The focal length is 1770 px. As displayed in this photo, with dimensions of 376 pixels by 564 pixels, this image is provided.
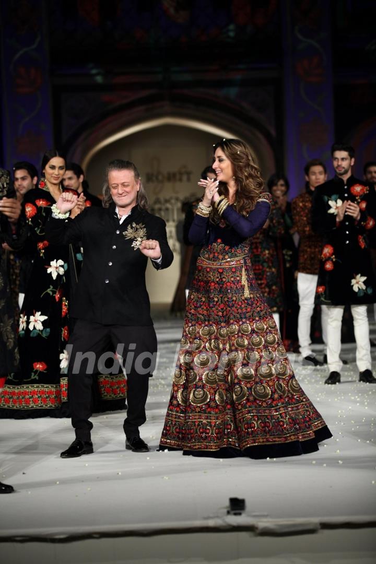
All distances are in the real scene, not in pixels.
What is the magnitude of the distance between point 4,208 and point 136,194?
2.49 ft

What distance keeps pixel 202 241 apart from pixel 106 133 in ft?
53.9

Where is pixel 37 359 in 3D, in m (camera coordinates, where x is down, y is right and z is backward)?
(0.45, -0.88, -10.33)

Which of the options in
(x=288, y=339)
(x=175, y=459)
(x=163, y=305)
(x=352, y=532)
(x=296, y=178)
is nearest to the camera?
(x=352, y=532)

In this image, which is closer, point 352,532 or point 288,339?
point 352,532

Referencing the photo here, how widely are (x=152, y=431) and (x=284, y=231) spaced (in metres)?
5.88

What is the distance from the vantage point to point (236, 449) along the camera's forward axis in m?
7.89

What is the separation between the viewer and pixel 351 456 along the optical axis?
7.73m

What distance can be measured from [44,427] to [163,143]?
63.2 ft

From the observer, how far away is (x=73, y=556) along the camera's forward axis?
548 cm

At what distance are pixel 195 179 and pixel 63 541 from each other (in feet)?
77.2

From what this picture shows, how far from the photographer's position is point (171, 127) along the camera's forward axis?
1124 inches

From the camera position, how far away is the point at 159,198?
29.0 meters

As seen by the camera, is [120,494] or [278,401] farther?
[278,401]

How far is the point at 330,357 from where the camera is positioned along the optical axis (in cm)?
1214

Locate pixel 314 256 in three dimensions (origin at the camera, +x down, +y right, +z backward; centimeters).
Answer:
(-20, 100, -1396)

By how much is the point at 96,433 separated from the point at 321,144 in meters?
14.2

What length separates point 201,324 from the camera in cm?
810

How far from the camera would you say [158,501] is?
6.40 m

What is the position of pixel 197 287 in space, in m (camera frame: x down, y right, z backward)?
(0.03, 0.04, -8.21)

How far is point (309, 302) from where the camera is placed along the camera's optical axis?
1407cm

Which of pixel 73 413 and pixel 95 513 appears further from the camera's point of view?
pixel 73 413

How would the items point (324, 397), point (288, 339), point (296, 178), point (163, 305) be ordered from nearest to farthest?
point (324, 397), point (288, 339), point (296, 178), point (163, 305)
